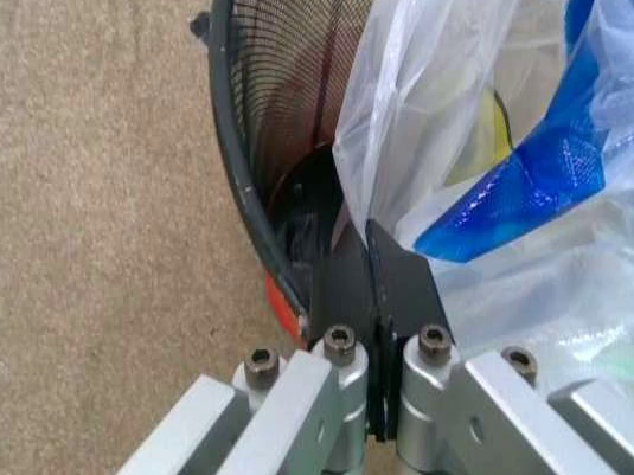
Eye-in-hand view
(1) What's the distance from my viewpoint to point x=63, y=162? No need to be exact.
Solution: 396mm
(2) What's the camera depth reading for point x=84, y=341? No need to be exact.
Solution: 358mm
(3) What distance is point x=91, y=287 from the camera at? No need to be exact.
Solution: 371mm
